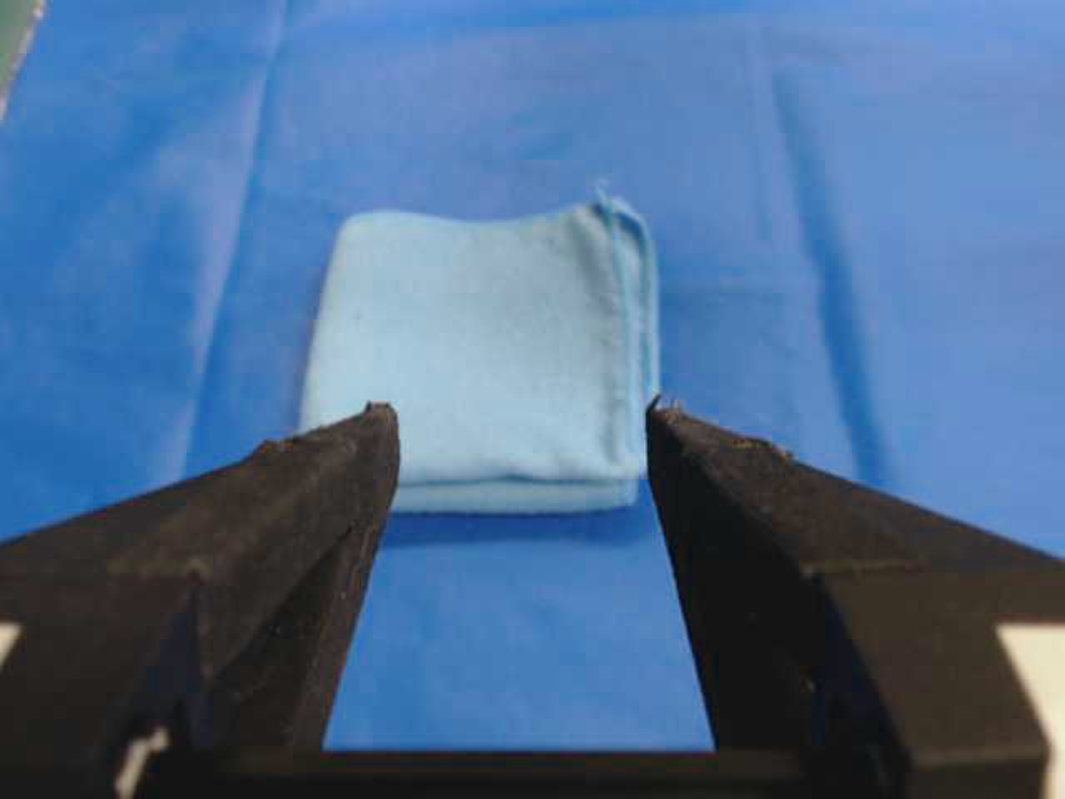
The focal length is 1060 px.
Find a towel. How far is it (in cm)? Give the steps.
Location: (485, 357)
Opposite edges: (308, 358), (658, 351)
Span in pixels = √((658 − 308)² + (358 − 351)²) = 350 px
Physical span ≈ 15.2 cm
Depth = focal length × physical span ÷ span in pixels = 1060 × 15.2 ÷ 350 = 46.0 cm
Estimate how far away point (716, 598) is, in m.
0.132
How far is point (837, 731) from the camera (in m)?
0.089
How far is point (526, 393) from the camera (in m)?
0.438
